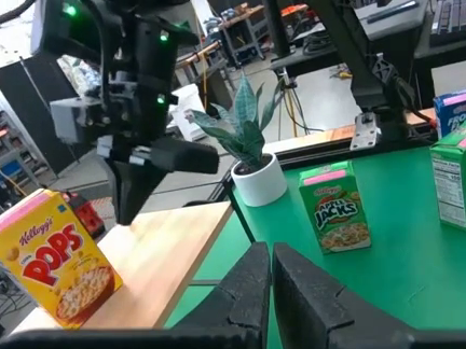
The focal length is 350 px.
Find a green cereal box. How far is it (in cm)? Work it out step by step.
Pixel: (329, 192)
Edge pixels: (309, 216), (360, 202)
Size in pixels = sqrt((360 - 309)**2 + (216 - 202)**2) = 53 px
Actual size ~ 6.9 cm
Distance from the camera = focal length * actual size / size in pixels = 350 * 6.9 / 53 = 45.6 cm
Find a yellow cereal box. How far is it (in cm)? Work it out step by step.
Pixel: (37, 239)
Edge pixels: (23, 284), (82, 226)
Size in pixels = sqrt((82 - 23)**2 + (284 - 226)**2) = 83 px
Actual size ~ 6.4 cm
Distance from the camera = focal length * actual size / size in pixels = 350 * 6.4 / 83 = 27.0 cm
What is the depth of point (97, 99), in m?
0.317
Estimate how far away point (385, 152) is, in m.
0.698
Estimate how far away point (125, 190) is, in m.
0.363
